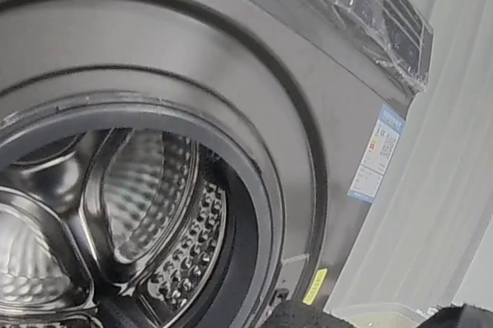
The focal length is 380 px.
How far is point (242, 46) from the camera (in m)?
0.293
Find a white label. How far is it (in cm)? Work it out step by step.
Pixel: (387, 130)
Edge pixels: (360, 199), (395, 112)
Span in the image = √((395 − 360)² + (199 − 112)²) = 94 px
Real span ≈ 11.6 cm
Depth = focal length × real span ÷ span in the image = 380 × 11.6 ÷ 94 = 46.9 cm
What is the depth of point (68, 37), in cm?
22.0
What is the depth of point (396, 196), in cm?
131.8
